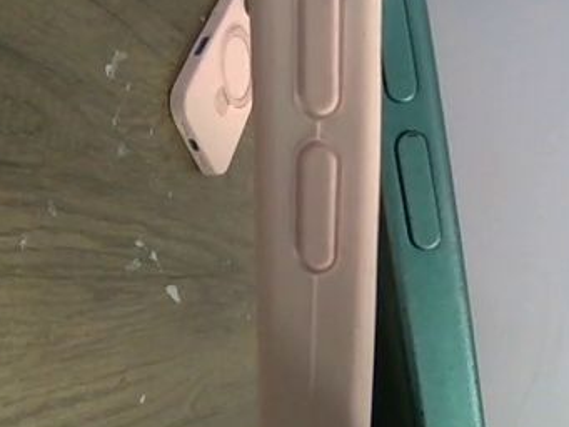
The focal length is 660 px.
**Which one is farther, camera-wise: the spot at column 92, row 222 or the spot at column 164, row 59?**
The spot at column 164, row 59 is deeper.

**Is the spot at column 189, row 294 nearer than 20 cm to the camera or not? (yes/no)**
No.

**How far does the camera sit from the spot at column 526, row 89?**
It's about 80.8 cm away.

